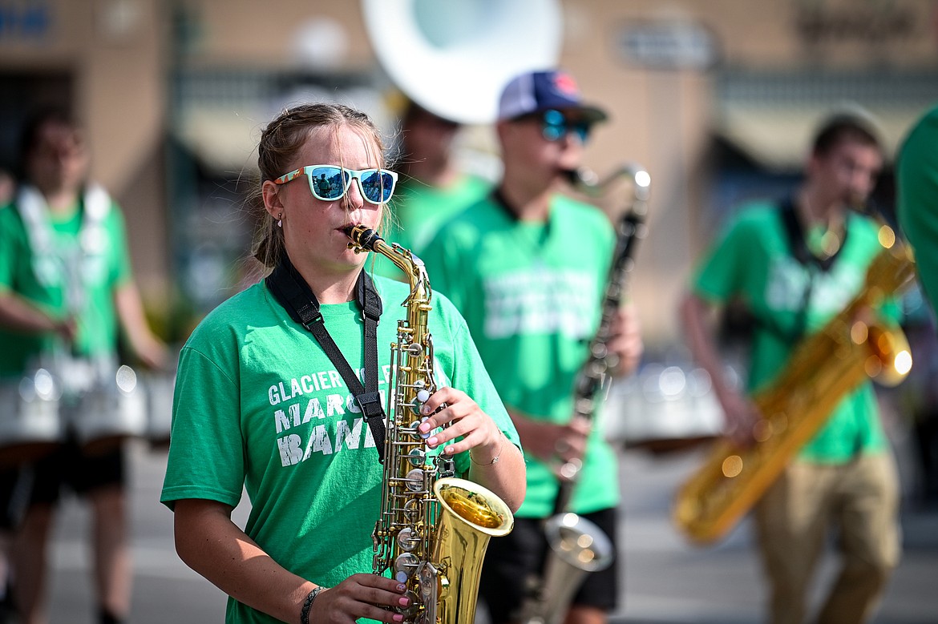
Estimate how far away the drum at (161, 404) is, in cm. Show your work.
Edge pixels: (159, 372), (159, 446)
True size ~ 35.8 cm
Apparent size = 446 - 372 = 74 px
Focal length ~ 2490 px
Depth = focal length * true size / apparent size = 2490 * 35.8 / 74 = 1204.6 cm
